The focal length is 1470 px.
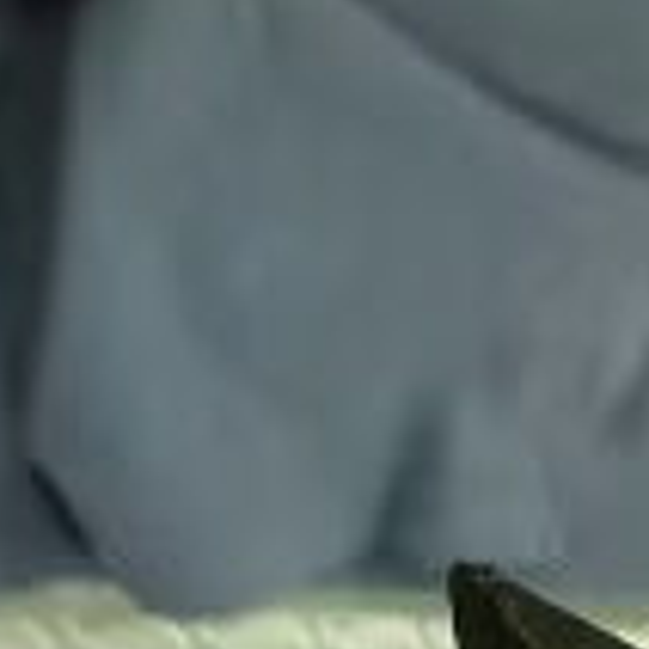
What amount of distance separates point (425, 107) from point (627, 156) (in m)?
0.067

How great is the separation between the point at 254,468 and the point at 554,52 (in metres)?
0.125

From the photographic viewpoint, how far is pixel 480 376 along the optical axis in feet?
1.186

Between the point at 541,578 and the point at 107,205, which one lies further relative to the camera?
the point at 541,578

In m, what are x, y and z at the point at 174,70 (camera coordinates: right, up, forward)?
(-0.031, 0.052, 0.303)

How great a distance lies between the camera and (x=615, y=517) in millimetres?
397

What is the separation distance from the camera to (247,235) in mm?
320

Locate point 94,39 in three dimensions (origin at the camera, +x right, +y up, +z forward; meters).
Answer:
(-0.045, 0.056, 0.291)

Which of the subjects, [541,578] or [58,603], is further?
[541,578]

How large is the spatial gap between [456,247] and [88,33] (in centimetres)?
10.7

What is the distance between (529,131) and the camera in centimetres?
36.1

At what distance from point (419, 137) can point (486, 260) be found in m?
0.036

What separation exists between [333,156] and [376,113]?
0.014m

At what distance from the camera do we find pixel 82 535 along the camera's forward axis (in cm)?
30.4

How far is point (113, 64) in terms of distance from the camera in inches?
11.55

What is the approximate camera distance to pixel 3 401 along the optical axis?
0.290m

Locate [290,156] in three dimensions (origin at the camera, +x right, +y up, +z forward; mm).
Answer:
(-7, 37, 324)

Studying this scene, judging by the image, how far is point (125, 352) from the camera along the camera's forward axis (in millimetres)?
305

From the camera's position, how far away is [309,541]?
33.9 centimetres

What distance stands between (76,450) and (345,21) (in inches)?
4.38
